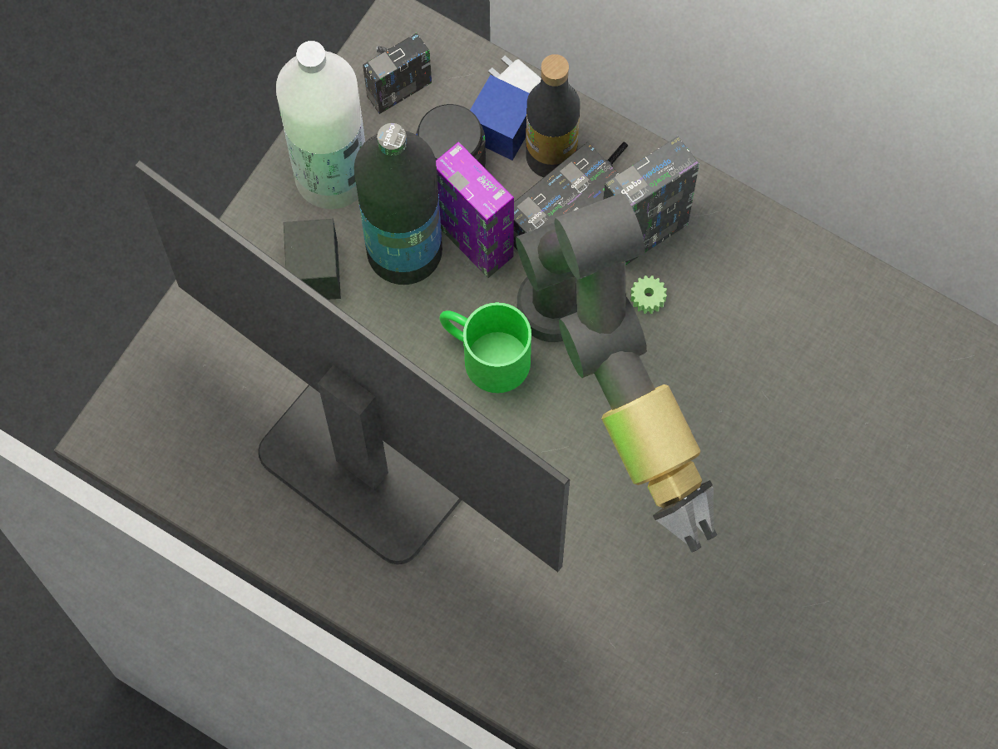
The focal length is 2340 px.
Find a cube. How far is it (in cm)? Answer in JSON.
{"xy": [502, 116], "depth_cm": 270.3}
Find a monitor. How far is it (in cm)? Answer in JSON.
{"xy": [359, 404], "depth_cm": 235.8}
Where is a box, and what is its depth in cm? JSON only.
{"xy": [313, 255], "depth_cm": 263.8}
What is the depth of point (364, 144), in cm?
249.7
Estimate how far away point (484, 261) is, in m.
2.664
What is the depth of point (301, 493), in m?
2.610
